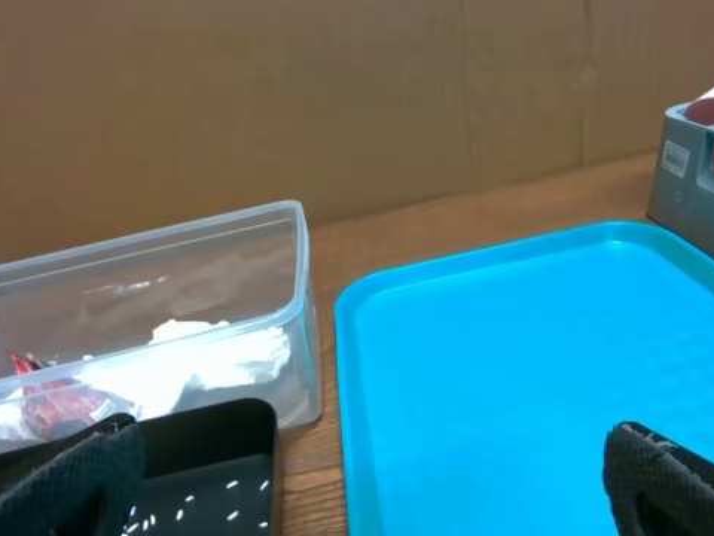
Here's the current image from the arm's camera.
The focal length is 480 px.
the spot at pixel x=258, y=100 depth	553 millimetres
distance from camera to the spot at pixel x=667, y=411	275 millimetres
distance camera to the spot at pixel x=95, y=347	466 millimetres
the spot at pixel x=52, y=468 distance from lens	72 millimetres
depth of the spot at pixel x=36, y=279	430 millimetres
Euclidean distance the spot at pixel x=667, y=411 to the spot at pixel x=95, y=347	471 millimetres
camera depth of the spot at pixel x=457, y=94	556 millimetres
